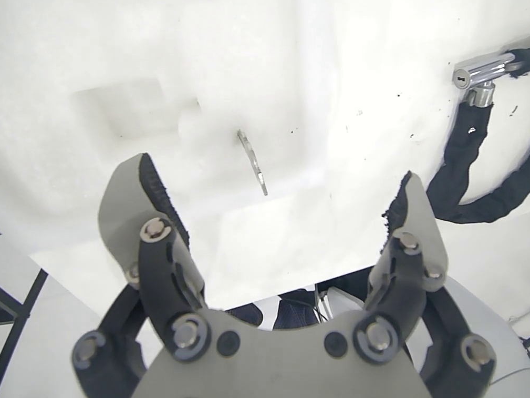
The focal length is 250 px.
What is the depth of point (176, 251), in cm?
8.6
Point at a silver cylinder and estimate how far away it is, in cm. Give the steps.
Position in the image: (492, 67)
Opposite edges: (452, 80), (513, 60)
Size in pixels = √((513 - 452)² + (80 - 60)²) = 64 px
Actual size ≈ 5.1 cm
Depth = focal length × actual size / size in pixels = 250 × 5.1 / 64 = 19.9 cm
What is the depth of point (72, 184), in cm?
14.3
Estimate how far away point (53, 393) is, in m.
1.56
